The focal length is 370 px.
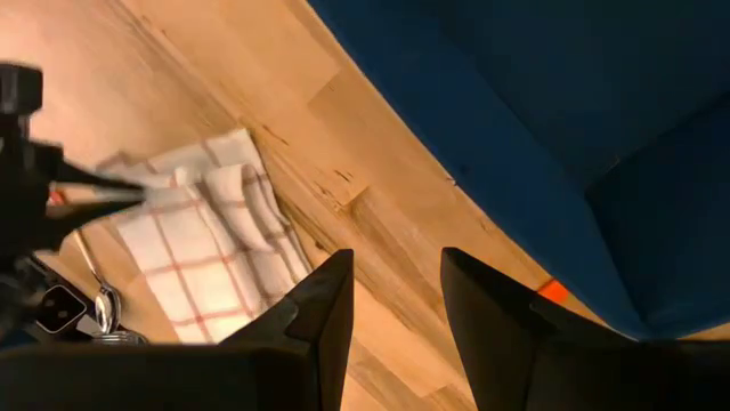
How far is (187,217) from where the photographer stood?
0.339 metres

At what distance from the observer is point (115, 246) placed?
1.283ft

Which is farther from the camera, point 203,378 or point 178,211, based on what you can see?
point 178,211

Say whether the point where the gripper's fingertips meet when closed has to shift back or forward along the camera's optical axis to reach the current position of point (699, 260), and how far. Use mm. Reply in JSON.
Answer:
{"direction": "forward", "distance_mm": 76}

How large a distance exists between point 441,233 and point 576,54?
16.3 centimetres

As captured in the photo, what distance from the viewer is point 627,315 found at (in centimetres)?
18.5

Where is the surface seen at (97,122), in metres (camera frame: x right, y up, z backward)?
(-0.241, 0.075, -0.331)

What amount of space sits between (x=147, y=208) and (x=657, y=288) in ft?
1.278

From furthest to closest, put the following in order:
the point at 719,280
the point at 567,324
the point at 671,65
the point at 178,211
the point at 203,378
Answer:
1. the point at 178,211
2. the point at 671,65
3. the point at 719,280
4. the point at 567,324
5. the point at 203,378

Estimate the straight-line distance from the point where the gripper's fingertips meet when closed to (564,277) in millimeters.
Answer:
99

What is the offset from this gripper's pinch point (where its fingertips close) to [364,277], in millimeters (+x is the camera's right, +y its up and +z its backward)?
(-9, -50, -242)

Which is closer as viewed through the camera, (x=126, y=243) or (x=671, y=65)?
(x=671, y=65)

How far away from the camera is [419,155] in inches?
11.52

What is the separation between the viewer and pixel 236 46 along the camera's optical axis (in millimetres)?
282

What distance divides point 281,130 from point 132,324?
322 millimetres

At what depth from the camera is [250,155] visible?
31.5 cm

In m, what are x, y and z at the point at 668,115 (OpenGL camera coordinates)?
(0.209, 0.061, -0.249)

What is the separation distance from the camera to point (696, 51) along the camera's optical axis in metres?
0.232

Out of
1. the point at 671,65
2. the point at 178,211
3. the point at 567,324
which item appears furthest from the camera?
the point at 178,211

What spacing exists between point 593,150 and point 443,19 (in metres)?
0.144

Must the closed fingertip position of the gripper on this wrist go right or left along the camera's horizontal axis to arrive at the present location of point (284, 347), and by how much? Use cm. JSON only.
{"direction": "left", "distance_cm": 2.2}

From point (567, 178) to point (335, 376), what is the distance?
25.6 centimetres

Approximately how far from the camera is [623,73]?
244mm

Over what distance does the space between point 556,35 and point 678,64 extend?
7.9cm

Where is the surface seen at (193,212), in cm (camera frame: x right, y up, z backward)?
(-15.5, -0.7, -33.6)

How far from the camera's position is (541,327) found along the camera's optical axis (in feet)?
0.203

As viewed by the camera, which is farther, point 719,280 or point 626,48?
point 626,48
